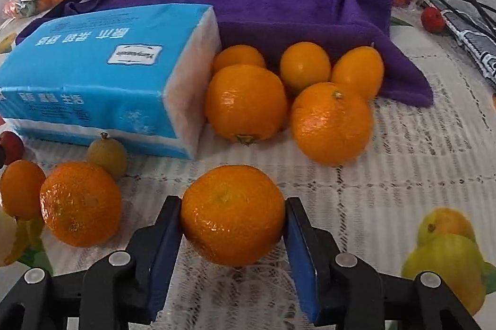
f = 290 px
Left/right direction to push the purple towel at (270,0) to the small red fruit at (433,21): right.
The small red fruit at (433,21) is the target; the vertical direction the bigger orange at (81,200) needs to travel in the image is up.
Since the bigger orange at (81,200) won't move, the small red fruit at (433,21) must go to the left in the image to meet it.
